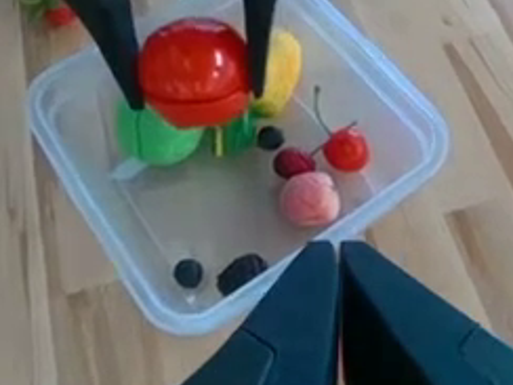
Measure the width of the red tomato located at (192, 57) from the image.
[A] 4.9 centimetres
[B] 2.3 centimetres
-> A
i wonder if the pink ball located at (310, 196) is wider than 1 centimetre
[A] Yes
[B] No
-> A
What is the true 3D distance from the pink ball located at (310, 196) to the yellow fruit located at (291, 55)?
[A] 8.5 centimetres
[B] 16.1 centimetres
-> A
